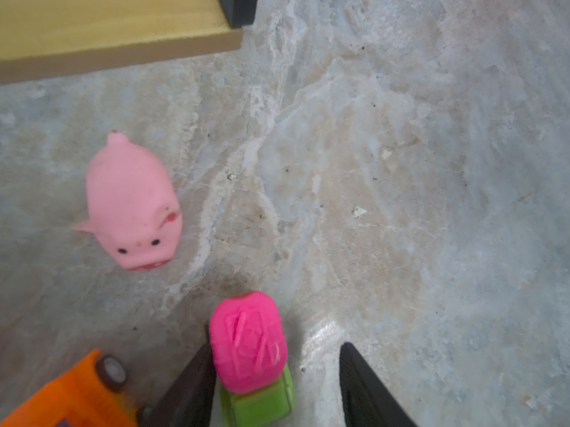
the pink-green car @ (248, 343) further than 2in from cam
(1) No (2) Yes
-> 2
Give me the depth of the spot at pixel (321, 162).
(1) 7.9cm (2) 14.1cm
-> 2
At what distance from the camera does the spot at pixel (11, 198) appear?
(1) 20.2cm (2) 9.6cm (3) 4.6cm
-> 2
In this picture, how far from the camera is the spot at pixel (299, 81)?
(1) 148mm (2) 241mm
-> 1
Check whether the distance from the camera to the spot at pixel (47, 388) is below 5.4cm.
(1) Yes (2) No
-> 2
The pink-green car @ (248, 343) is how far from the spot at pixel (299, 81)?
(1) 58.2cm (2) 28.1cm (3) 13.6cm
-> 3
